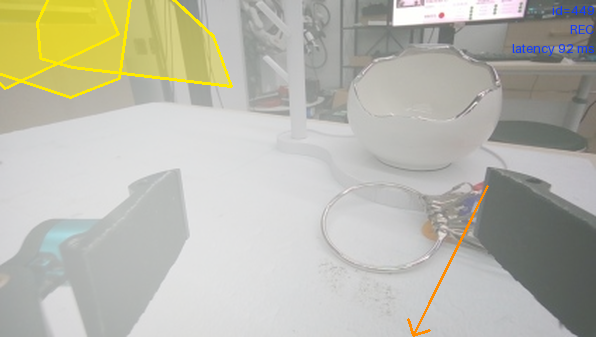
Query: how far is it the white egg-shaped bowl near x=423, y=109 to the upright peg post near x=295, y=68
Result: 14.9 centimeters
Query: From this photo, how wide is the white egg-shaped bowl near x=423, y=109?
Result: 12.7 centimeters
